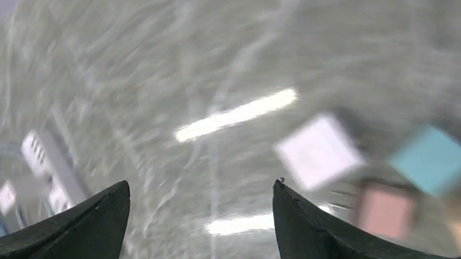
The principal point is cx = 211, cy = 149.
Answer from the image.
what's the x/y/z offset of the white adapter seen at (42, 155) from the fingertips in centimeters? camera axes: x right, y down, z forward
(-25.8, -1.1, 34.1)
